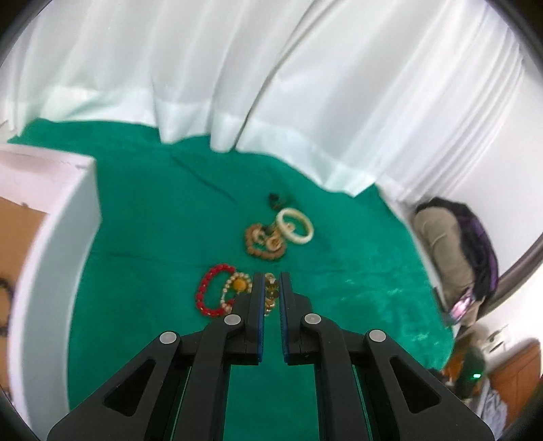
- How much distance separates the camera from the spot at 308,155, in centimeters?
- Around 54.2 cm.
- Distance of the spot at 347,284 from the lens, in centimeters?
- Around 36.6 cm.
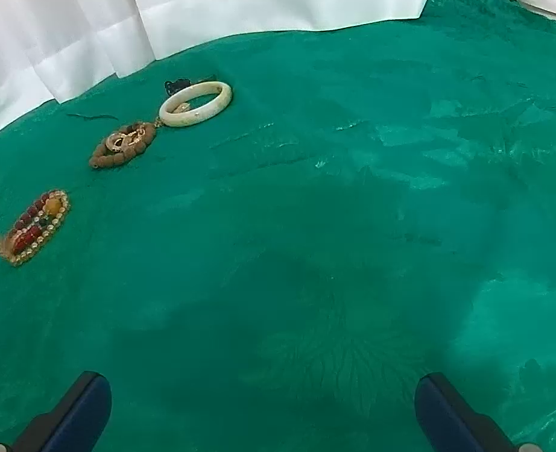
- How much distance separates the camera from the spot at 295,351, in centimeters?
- Around 16.1 cm.
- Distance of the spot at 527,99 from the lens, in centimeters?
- Around 26.2 cm.
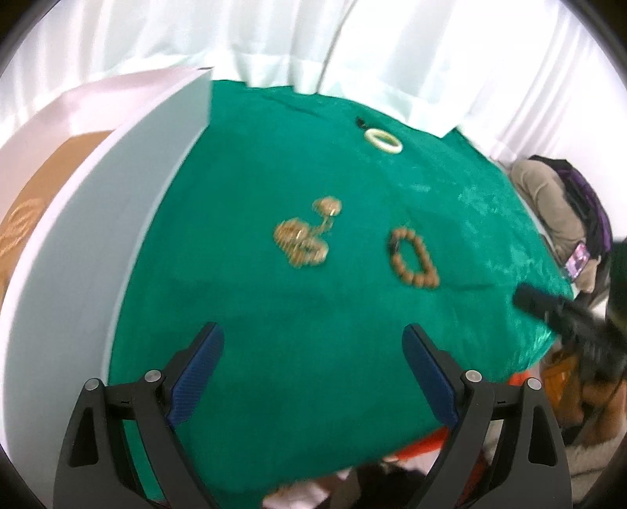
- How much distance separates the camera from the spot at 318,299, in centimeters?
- Around 19.6 cm.
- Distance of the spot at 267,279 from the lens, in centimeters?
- Around 19.4 cm.
